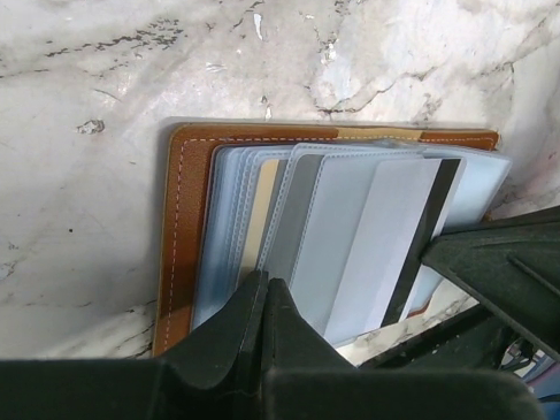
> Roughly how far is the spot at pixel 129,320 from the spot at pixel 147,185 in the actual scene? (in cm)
Just about 4.7 cm.
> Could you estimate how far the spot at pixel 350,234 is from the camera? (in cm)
Approximately 16.6 cm.
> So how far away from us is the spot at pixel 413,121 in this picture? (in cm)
17.8 cm.
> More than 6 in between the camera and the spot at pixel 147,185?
no
